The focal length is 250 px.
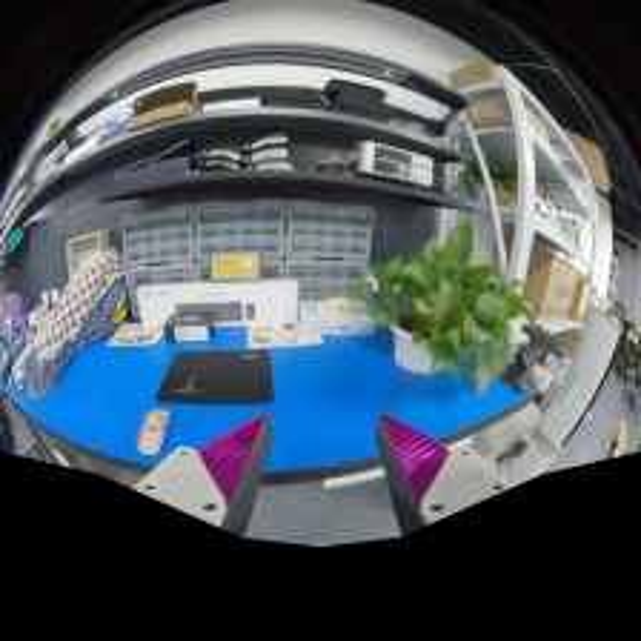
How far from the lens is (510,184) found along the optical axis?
0.638 m

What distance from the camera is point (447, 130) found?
735 millimetres

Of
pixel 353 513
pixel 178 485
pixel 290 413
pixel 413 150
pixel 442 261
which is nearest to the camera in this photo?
pixel 178 485

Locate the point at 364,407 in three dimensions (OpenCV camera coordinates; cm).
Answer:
(8.8, 17.7, 47.8)

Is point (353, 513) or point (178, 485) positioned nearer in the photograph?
point (178, 485)

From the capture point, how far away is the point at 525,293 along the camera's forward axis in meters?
0.919

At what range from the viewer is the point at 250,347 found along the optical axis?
66.0 cm

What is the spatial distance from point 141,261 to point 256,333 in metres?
0.483

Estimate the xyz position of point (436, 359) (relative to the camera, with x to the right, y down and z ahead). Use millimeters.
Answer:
(194, 66, 387)

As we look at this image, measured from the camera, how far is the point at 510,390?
20.05 inches

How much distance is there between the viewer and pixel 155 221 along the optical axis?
24.84 inches

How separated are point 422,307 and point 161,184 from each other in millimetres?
698

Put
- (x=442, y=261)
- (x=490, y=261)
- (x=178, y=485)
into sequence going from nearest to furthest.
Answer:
(x=178, y=485)
(x=442, y=261)
(x=490, y=261)

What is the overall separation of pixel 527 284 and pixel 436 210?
595mm

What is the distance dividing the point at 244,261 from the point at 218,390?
0.378 metres

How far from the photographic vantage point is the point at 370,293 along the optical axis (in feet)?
2.039

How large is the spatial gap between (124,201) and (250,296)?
72.3cm

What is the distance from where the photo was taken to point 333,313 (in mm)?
742

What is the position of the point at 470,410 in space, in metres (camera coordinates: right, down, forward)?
(0.333, 0.202, 0.457)

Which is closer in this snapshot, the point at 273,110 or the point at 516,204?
the point at 273,110

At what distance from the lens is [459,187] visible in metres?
0.902

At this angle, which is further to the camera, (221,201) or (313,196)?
(313,196)

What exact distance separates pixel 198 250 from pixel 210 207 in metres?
0.142
